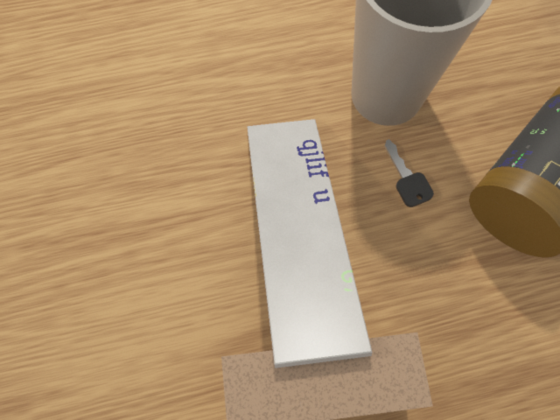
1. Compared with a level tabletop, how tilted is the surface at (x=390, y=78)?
85 deg
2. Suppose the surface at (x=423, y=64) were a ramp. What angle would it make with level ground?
84 deg
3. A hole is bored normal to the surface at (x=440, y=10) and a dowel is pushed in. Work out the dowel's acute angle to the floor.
6 deg
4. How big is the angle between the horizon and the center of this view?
69 deg
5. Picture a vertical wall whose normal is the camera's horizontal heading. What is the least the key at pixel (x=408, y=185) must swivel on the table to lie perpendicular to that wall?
23 deg
